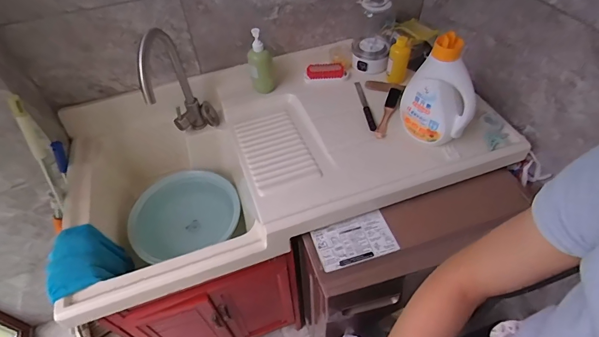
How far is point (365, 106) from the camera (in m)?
1.050
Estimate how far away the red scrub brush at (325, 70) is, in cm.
113.3
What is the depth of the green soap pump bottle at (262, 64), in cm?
105.4
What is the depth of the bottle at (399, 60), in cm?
108.7
